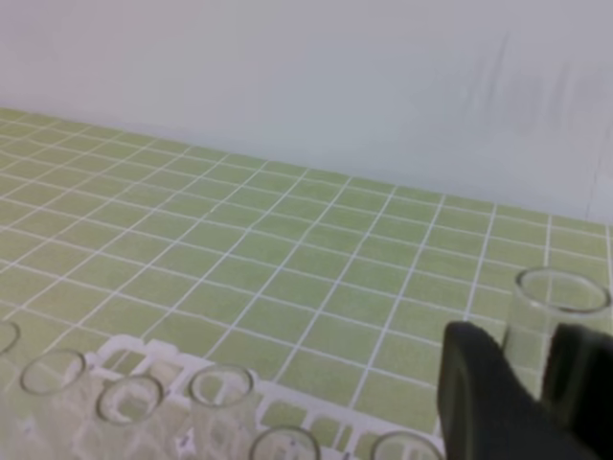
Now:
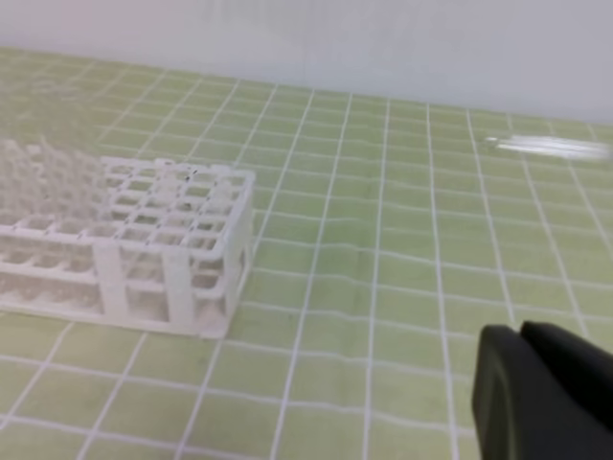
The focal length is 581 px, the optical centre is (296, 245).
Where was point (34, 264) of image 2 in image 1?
out of view
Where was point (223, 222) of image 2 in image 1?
out of view
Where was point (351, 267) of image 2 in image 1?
out of view
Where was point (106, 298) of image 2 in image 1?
out of view
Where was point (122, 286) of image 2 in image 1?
out of view
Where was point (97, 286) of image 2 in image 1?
out of view
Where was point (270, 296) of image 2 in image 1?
out of view
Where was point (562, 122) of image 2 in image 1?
out of view
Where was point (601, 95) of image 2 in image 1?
out of view
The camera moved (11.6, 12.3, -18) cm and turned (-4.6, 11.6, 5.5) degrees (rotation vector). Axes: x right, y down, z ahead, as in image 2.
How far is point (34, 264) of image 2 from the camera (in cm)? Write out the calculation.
Match in image 1: out of view, so can't triangulate
Depth by eye ≈ 35.0 cm
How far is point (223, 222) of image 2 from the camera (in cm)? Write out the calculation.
Match in image 1: out of view, so can't triangulate
Depth by eye ≈ 34.1 cm
